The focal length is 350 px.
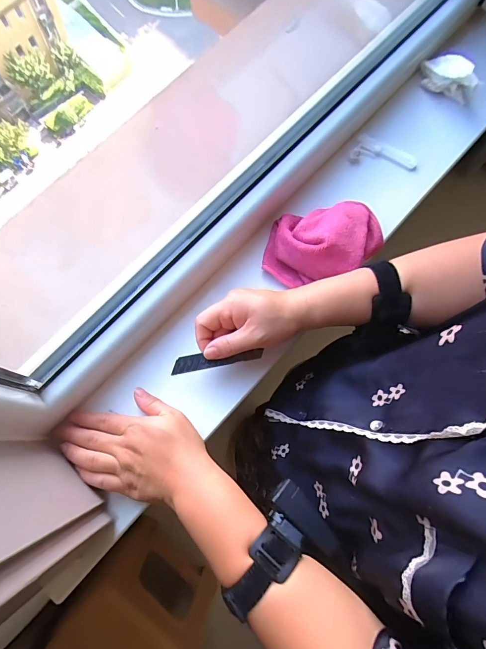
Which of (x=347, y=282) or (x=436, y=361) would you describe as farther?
(x=347, y=282)

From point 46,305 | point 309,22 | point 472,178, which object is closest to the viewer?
point 46,305

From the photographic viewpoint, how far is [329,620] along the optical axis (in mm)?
241

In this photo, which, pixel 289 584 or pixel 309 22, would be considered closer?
pixel 289 584

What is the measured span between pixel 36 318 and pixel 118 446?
188mm

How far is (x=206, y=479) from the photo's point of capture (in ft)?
1.014

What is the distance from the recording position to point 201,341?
36.5cm

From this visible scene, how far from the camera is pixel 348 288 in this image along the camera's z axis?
0.360 meters

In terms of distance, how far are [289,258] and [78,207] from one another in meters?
0.267

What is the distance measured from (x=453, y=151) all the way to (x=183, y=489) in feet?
1.795

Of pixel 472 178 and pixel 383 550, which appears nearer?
pixel 383 550

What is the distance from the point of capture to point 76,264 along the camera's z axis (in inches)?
16.55

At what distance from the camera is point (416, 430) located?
257mm

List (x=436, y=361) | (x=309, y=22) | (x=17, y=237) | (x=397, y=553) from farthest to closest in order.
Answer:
(x=309, y=22) > (x=17, y=237) > (x=436, y=361) > (x=397, y=553)

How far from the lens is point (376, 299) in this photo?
0.353 metres

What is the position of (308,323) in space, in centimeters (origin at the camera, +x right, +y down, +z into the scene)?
(6.5, 0.2, 36.3)

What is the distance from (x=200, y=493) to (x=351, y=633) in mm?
150

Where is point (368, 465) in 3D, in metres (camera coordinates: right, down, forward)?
(0.100, 0.115, 0.280)

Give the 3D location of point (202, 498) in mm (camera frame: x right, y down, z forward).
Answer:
(-37, 156, 294)

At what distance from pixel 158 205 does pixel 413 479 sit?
0.402 m

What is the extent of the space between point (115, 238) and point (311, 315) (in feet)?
0.862

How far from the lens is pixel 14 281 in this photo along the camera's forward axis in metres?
0.417

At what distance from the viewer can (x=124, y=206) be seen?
0.440 metres
